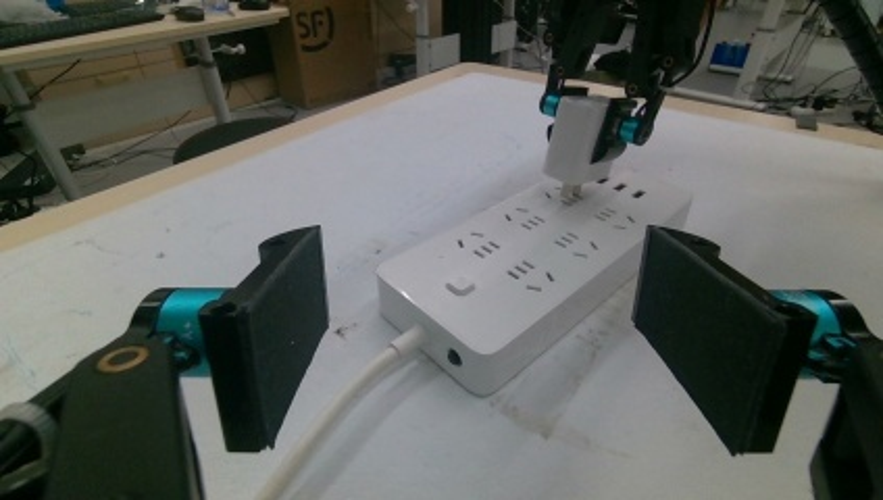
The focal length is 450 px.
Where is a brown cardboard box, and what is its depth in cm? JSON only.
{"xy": [323, 38], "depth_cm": 248.0}
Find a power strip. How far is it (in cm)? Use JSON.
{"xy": [498, 286], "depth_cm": 23.5}
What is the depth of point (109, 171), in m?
1.914
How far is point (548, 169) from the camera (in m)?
0.291
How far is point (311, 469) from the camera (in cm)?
18.7
